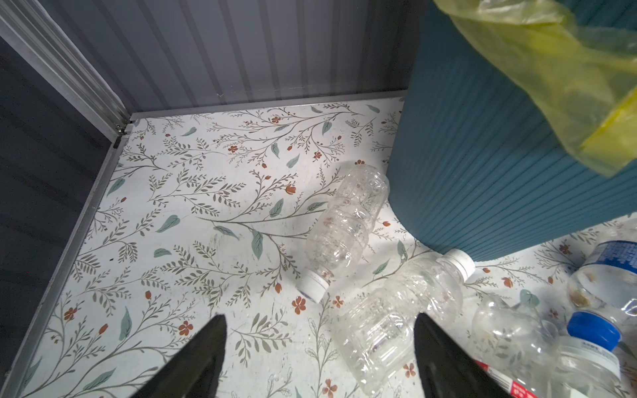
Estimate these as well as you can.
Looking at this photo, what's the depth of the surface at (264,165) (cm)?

Roughly 35.6 centimetres from the viewpoint.

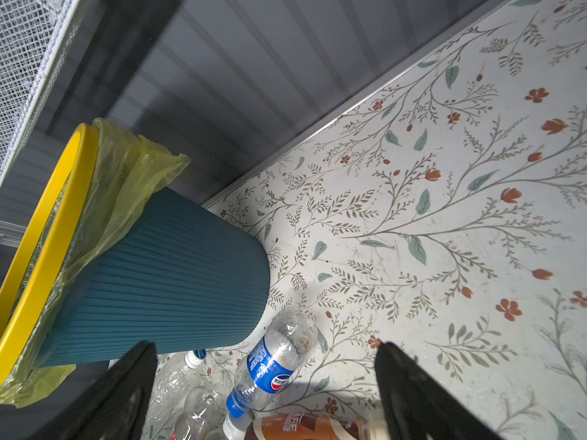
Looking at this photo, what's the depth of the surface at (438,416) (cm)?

Roughly 6.7 centimetres from the viewpoint.

